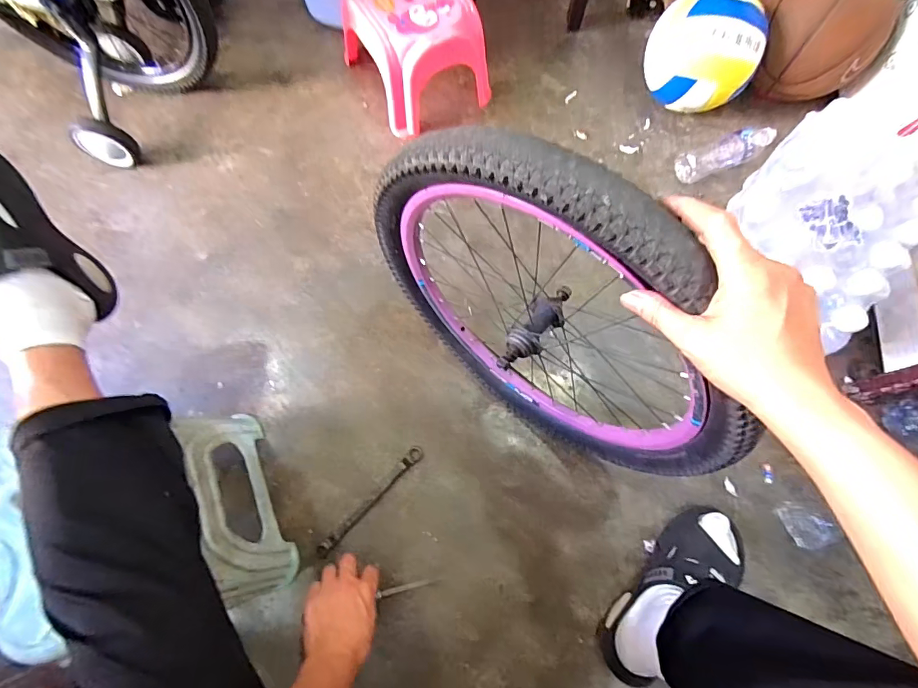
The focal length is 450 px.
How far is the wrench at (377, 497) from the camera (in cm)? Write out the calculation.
Edges: (421, 448), (316, 556)
Physical span parallel to the image plane ≈ 23.9 cm
Apparent span = √((421 - 316)² + (556 - 448)²) = 151 px
Depth = focal length × physical span / apparent span = 450 × 23.9 / 151 = 71.2 cm
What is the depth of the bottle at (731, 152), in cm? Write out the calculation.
Edges: (675, 175), (776, 131)
Physical span parallel to the image plane ≈ 22.0 cm
Apparent span = √((776 - 675)² + (175 - 131)²) = 110 px
Depth = focal length × physical span / apparent span = 450 × 22.0 / 110 = 90.0 cm
